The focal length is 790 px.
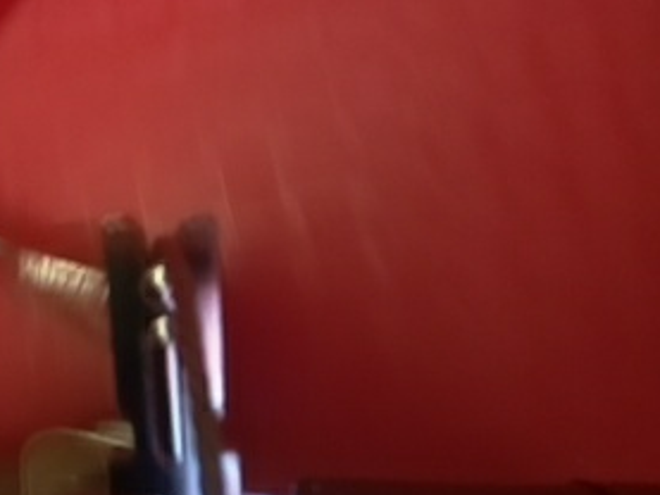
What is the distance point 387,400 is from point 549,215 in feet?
0.107

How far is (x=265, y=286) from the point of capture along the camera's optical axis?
0.104m

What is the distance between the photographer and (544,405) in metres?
0.106

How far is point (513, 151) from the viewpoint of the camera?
110 mm

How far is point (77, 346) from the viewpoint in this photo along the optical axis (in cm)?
9.9

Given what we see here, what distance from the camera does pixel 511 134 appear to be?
0.110 metres

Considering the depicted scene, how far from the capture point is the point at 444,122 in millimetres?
109

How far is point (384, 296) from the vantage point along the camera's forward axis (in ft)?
0.346

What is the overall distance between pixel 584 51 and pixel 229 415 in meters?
0.068

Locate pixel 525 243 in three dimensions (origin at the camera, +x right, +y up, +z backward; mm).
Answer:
(26, 0, -108)

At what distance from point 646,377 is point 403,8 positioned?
59mm

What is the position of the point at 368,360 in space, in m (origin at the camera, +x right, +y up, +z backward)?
(0.005, -0.015, -0.104)

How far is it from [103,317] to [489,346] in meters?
0.051

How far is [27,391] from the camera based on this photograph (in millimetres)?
98

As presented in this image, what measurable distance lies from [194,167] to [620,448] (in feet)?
0.219

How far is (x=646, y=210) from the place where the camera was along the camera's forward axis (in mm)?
110

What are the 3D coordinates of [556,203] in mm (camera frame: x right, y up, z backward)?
(30, 6, -109)

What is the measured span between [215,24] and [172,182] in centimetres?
2.3
